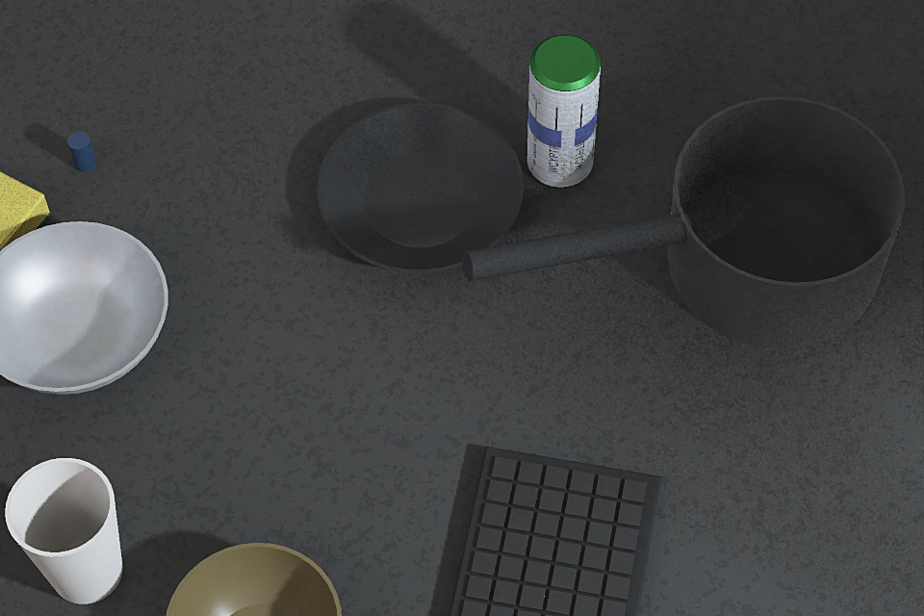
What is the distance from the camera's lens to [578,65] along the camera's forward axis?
150.0cm

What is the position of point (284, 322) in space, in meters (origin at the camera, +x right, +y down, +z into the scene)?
(-0.136, 0.011, 1.544)

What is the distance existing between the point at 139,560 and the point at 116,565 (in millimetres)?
35

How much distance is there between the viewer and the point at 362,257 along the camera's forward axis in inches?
60.89

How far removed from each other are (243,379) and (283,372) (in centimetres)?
3.1

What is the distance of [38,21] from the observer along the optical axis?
1.701m

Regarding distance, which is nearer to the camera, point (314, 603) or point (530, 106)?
point (314, 603)

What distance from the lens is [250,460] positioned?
148.3cm

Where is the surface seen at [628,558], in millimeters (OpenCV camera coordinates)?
(118, 177, 1420)

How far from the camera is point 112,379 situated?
1.471m

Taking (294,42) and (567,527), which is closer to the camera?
(567,527)

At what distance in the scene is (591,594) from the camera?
1409mm

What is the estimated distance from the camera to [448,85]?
166.1 cm

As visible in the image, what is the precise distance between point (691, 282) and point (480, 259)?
0.602 ft

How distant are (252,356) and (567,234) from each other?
263 millimetres

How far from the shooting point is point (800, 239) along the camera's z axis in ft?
5.161
